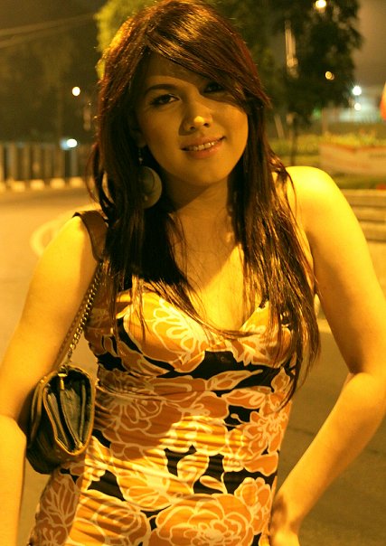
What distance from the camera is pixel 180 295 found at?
1667 millimetres

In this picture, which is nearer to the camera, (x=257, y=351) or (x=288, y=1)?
(x=257, y=351)

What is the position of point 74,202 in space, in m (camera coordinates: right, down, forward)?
(-3.38, -2.00, 26.52)

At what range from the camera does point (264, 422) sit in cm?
165

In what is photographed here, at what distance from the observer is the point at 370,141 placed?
17.1m

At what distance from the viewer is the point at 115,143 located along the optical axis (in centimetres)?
177

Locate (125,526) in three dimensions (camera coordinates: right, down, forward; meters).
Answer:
(-0.12, 0.43, 1.59)

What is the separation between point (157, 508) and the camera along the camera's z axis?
1584 millimetres

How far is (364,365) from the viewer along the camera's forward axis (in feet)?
5.52

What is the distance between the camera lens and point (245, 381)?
1626 mm

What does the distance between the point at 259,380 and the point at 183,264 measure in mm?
271

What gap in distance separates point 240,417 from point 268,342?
0.14 m

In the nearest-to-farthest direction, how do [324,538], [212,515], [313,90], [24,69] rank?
[212,515]
[324,538]
[313,90]
[24,69]

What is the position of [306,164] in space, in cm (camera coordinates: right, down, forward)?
(245, -235, 2003)

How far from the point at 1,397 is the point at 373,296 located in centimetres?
69

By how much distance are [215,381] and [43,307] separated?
0.33 metres

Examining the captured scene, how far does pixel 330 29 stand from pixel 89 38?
80.0 ft

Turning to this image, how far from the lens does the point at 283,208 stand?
1.76 meters

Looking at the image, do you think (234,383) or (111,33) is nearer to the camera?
(234,383)

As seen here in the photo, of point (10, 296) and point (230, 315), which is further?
point (10, 296)

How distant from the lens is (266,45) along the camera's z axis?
20516mm

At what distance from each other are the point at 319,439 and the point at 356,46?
20373mm

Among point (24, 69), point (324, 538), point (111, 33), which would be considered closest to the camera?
point (324, 538)
